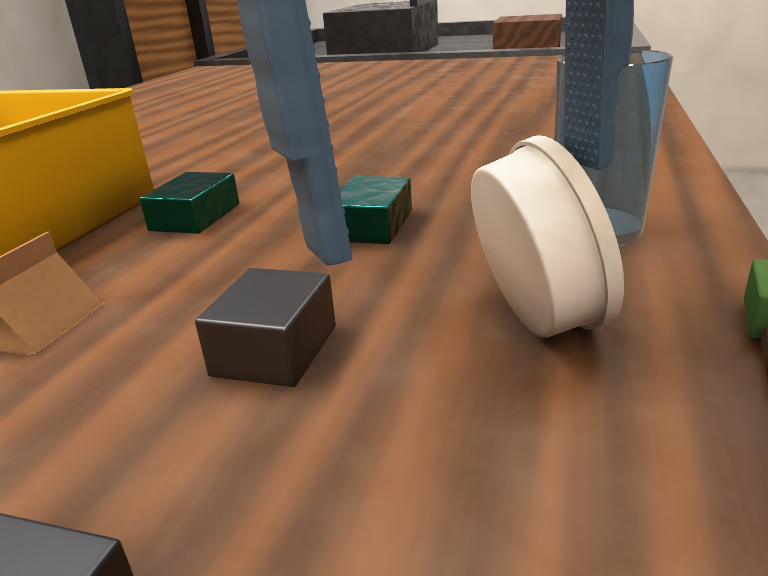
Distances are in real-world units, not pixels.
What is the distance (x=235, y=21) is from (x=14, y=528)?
2.921m

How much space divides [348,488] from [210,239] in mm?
295

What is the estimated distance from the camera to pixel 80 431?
0.928 feet

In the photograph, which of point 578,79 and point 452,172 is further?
point 452,172

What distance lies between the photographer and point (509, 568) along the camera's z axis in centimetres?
20.5

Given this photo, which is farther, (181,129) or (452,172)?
(181,129)

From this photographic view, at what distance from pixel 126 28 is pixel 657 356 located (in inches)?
85.00

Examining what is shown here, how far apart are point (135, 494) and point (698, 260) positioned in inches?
13.90

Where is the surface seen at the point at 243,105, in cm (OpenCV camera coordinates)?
(-22.5, -29.2, 97.4)

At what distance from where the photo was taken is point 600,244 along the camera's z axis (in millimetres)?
268

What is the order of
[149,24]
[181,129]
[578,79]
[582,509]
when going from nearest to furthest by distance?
[582,509]
[578,79]
[181,129]
[149,24]

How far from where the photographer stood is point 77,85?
328.7 centimetres

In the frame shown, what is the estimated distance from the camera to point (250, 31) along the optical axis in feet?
0.662

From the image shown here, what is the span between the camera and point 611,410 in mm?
271

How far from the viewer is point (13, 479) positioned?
258 mm

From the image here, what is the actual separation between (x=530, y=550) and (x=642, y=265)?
0.790 feet

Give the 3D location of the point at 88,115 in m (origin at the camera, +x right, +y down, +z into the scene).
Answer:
(-0.240, -0.140, 0.494)

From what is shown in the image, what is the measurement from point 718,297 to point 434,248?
182 millimetres

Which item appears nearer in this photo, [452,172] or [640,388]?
[640,388]

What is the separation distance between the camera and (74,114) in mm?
480

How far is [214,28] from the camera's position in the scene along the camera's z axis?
2.599 metres

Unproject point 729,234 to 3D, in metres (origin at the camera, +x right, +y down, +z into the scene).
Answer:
(0.242, -0.037, 0.426)

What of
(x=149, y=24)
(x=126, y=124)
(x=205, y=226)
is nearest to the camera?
(x=205, y=226)
